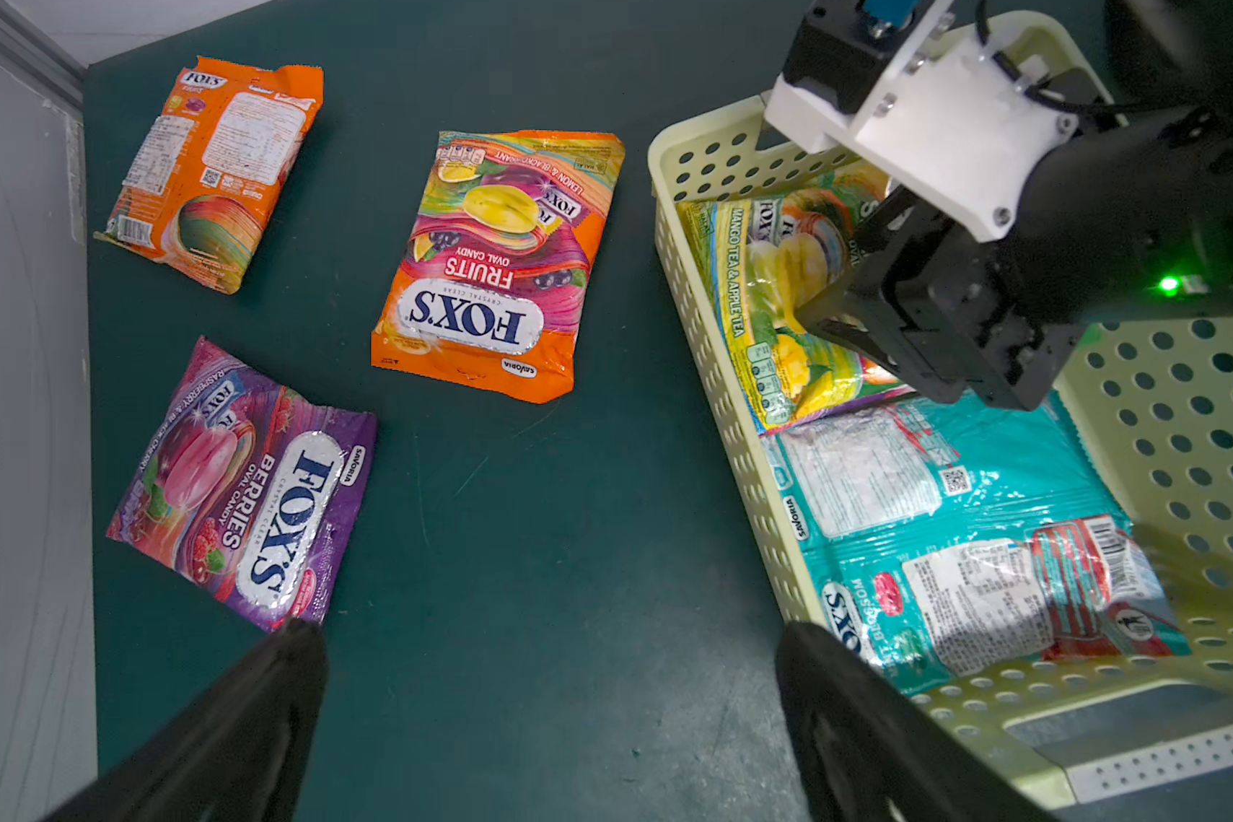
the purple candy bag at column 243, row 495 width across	136mm
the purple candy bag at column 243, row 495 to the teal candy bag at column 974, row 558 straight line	406mm
